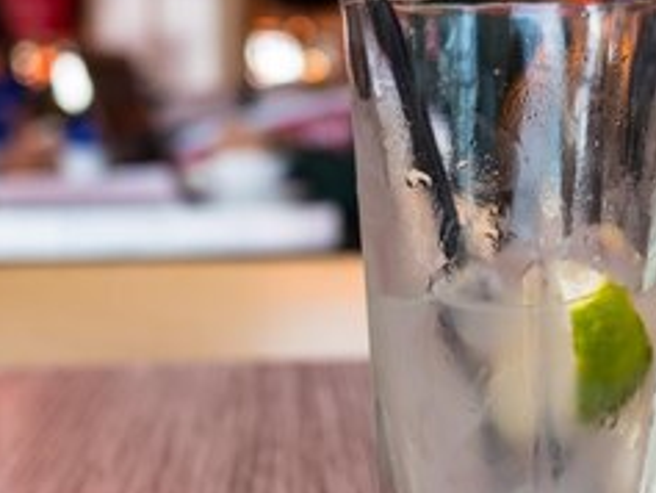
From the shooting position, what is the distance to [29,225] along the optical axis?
2211 mm

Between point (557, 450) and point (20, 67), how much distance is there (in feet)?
19.2

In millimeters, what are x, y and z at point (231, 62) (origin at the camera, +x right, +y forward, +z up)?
(-400, 6693, 766)

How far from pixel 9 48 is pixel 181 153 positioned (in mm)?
2994

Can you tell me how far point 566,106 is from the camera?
440 millimetres

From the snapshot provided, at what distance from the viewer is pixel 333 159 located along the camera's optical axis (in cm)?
251

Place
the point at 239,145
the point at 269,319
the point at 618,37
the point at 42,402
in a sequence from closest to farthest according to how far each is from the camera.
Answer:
the point at 618,37 → the point at 42,402 → the point at 269,319 → the point at 239,145

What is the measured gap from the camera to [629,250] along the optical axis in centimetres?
46

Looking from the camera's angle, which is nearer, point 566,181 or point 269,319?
point 566,181

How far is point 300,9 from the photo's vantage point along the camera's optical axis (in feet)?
27.0

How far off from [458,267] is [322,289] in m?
0.83

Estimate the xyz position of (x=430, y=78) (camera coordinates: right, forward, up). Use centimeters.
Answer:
(3, 45, 5)

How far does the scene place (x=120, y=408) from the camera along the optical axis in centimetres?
91

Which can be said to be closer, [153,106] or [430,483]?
[430,483]

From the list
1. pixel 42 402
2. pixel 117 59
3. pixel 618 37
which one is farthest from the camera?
pixel 117 59

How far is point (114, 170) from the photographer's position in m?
3.36

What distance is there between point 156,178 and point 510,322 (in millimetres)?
2356

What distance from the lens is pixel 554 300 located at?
0.45m

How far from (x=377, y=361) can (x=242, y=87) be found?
5324 millimetres

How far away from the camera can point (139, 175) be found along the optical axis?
3001mm

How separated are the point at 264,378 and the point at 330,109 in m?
2.24

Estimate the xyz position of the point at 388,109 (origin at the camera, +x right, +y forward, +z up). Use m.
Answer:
(0.02, 0.46, 0.04)
